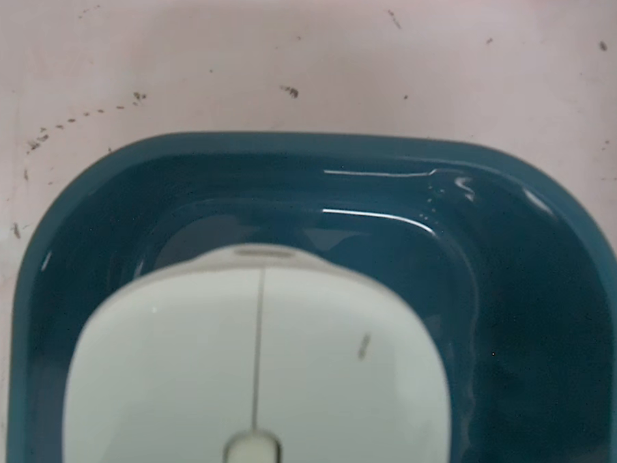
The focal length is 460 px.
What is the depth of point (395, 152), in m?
0.121
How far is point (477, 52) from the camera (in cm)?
18.2
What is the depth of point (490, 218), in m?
0.142
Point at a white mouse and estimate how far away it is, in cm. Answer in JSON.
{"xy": [256, 405], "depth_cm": 5.9}
